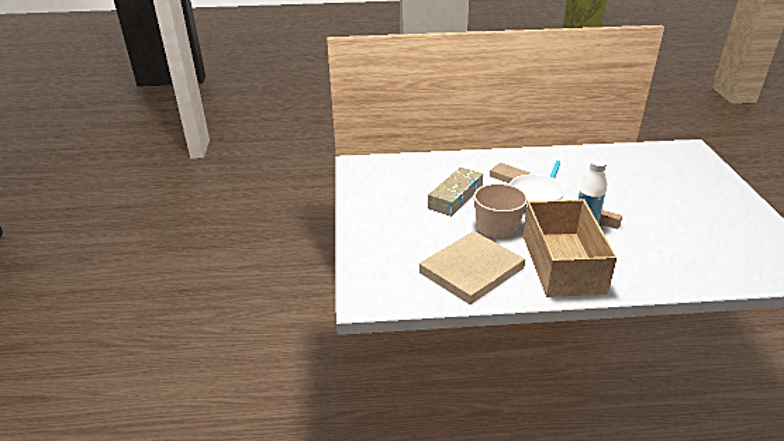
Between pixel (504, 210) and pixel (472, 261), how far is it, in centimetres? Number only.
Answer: 13
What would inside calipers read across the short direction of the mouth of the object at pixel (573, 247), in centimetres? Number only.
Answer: 11
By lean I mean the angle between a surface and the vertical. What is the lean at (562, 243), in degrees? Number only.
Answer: 90
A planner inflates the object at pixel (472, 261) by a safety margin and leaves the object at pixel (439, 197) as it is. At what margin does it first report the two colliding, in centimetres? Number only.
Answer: 9
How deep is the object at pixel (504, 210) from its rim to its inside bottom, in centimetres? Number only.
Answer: 7
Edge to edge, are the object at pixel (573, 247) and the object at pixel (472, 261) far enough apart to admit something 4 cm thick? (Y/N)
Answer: N
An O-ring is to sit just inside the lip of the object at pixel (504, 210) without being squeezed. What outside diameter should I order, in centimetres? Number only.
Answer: 10
